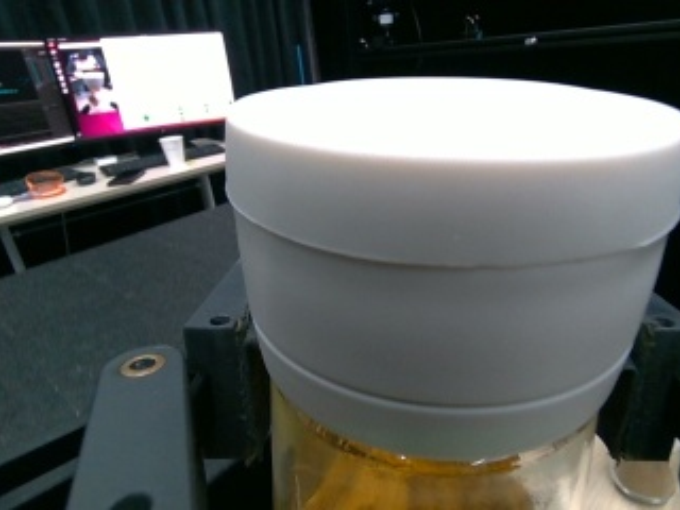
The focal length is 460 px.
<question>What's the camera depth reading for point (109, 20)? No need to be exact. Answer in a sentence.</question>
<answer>Point (109, 20) appears at a camera distance of 1815 millimeters.</answer>
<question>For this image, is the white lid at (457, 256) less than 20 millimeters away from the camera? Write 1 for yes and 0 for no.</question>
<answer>0</answer>
